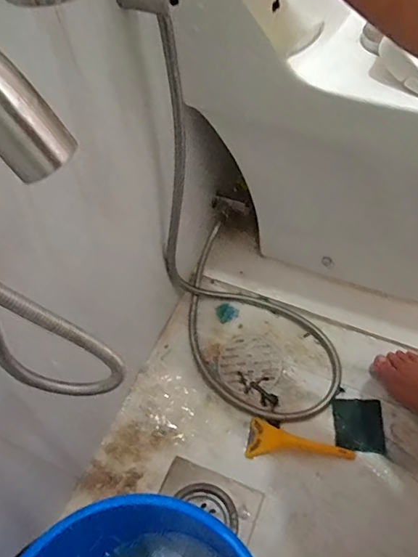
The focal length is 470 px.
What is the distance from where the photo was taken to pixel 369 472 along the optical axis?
686 millimetres

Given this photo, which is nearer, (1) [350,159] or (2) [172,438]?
(1) [350,159]

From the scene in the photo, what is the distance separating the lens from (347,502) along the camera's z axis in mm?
673

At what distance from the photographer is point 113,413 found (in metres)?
0.779

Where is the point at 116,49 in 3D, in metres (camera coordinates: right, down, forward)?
(-0.092, -0.232, 0.492)

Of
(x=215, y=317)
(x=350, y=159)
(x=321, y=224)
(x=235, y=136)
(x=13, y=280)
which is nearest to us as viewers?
(x=13, y=280)

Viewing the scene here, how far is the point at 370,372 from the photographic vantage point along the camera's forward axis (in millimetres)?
758

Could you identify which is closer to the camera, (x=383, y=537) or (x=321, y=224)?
(x=383, y=537)

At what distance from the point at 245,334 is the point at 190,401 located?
151mm

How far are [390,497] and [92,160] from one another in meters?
0.615

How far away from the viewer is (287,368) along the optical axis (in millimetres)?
785

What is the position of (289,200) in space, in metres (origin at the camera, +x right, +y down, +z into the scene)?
(0.131, -0.124, 0.748)

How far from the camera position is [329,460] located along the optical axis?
700mm

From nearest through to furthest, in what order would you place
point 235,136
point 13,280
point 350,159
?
1. point 13,280
2. point 350,159
3. point 235,136

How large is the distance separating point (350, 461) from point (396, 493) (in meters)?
0.077

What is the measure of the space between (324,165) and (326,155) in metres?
0.019

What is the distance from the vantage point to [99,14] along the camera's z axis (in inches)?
18.03

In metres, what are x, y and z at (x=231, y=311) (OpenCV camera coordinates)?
(0.042, 0.060, 0.849)

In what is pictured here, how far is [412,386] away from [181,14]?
613 mm

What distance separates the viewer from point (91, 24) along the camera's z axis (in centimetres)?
45.2

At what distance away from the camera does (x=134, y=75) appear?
53.1 cm

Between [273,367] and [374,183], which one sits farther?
[273,367]

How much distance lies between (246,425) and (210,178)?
0.432 metres
